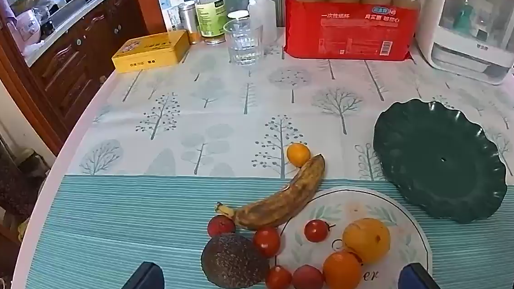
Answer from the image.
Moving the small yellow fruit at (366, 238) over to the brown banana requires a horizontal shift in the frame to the left.
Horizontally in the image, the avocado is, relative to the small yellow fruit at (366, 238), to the left.
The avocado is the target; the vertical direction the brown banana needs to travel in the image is down.
